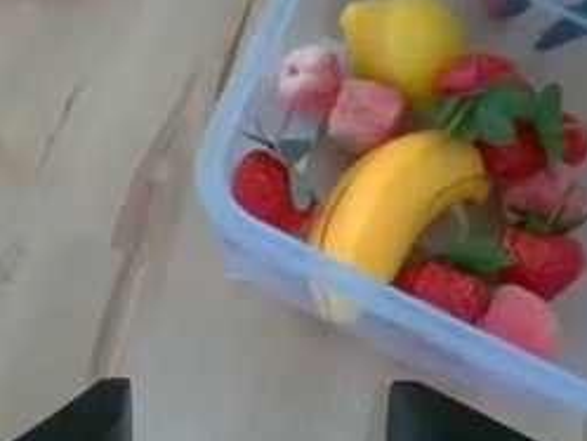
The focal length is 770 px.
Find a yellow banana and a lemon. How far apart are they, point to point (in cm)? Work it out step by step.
Yellow banana: at (390, 201), depth: about 27.3 cm
Lemon: at (409, 29), depth: about 29.6 cm
Difference across the image: about 7.1 cm
Depth difference = 29.6 - 27.3 = 2.3 cm
Straight-line distance = sqrt(difference across the image^2 + depth difference^2) = sqrt(7.1^2 + 2.3^2) = 7.5 cm
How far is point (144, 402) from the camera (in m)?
0.27
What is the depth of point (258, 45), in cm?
28.3
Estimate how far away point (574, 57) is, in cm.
35.7
